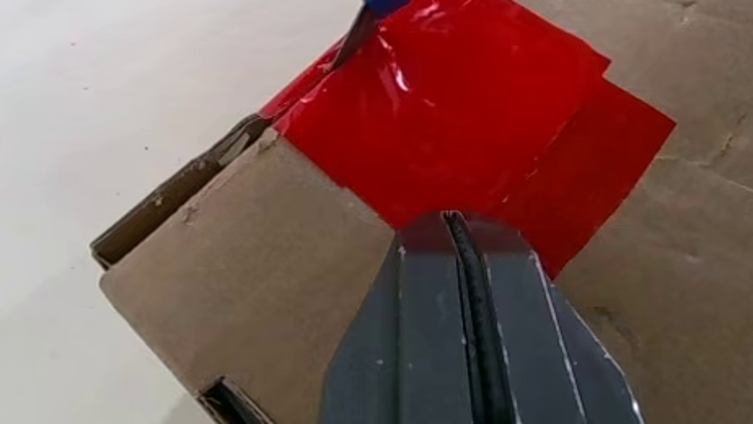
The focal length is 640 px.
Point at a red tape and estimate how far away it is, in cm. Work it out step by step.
Position in the image: (476, 108)
Edge pixels: (368, 42), (603, 223)
Size in the image = sqrt((603 - 368)^2 + (223 - 42)^2) = 297 px
Physical size: about 5.6 cm
Distance = focal length * physical size / size in the image = 640 * 5.6 / 297 = 12.1 cm
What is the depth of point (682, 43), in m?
0.122
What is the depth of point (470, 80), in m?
0.119
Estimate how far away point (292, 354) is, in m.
0.095
